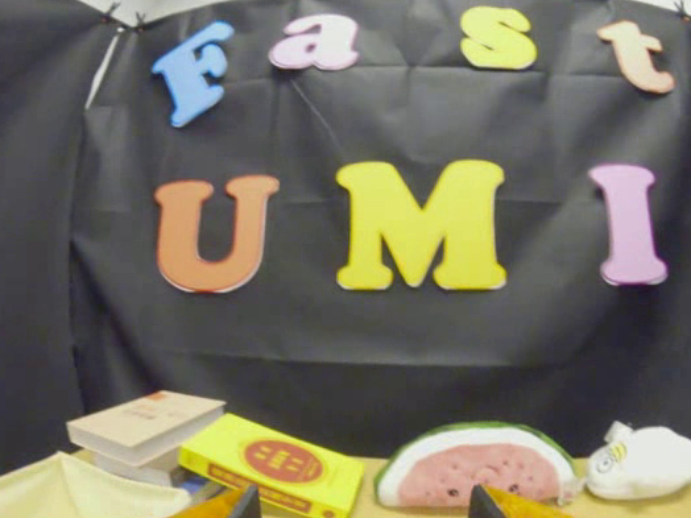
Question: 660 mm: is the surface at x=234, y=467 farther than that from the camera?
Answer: no

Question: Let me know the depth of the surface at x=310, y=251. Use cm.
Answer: approx. 95.1 cm

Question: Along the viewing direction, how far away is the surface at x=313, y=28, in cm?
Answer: approx. 101.6 cm

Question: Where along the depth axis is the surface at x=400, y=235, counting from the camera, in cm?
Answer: approx. 91.3 cm

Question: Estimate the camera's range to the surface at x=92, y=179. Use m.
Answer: approx. 1.047 m

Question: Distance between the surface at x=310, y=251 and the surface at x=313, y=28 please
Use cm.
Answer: approx. 72.7 cm

